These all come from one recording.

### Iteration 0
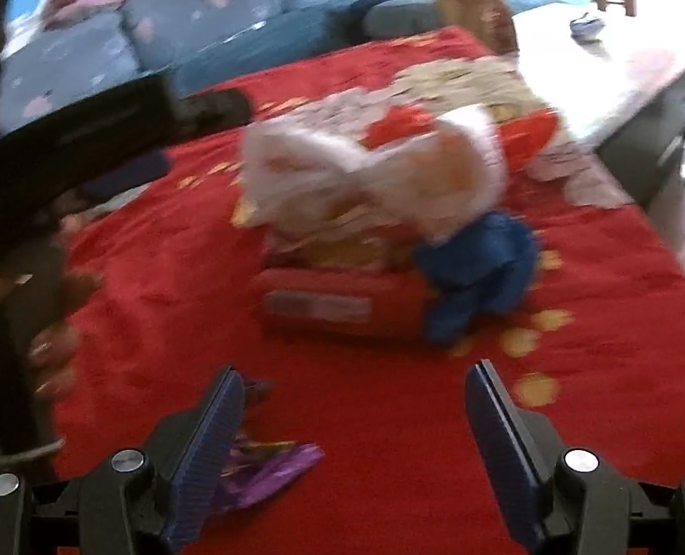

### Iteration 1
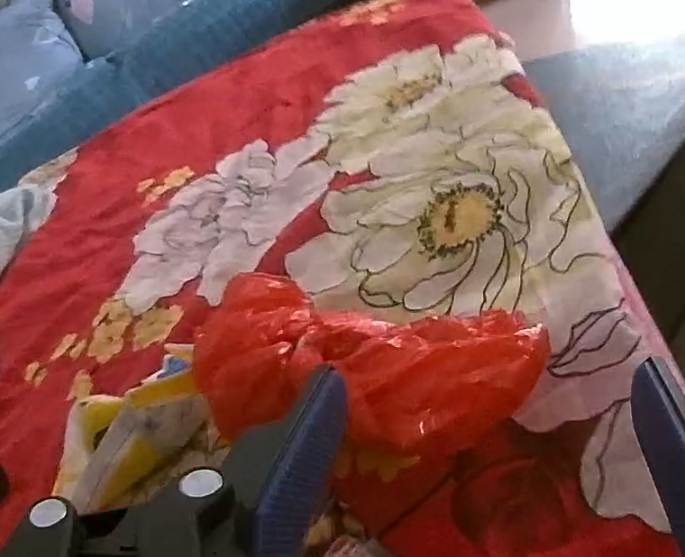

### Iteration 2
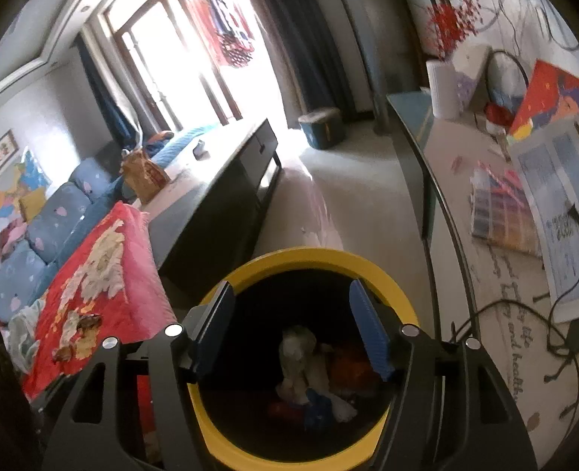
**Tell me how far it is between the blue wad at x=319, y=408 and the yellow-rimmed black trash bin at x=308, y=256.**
roughly 25.3 cm

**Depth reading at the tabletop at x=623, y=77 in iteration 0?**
roughly 76.9 cm

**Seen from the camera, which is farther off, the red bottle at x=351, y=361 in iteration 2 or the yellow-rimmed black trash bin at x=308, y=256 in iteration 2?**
the red bottle

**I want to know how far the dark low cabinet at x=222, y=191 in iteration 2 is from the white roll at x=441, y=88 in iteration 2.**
roughly 88.4 cm

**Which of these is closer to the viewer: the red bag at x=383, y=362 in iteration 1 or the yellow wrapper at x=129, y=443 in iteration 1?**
the red bag

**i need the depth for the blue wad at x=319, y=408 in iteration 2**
roughly 29.3 cm

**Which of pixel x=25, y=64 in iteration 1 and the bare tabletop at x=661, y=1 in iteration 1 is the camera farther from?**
pixel x=25, y=64 in iteration 1

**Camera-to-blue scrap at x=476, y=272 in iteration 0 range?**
roughly 21.0 cm

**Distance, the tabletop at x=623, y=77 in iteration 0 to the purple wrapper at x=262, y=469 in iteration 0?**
roughly 103.0 cm

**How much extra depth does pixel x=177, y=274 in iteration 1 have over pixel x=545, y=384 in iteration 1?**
roughly 15.9 cm

